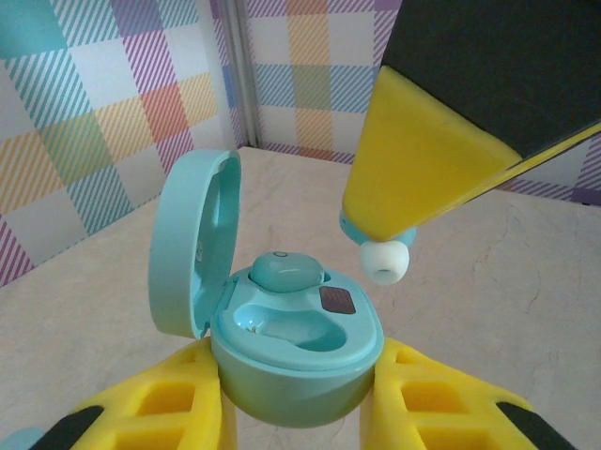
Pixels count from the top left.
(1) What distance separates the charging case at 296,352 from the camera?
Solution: 7.0cm.
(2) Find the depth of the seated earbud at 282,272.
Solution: 9.9cm.
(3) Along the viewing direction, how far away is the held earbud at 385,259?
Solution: 9.1cm.
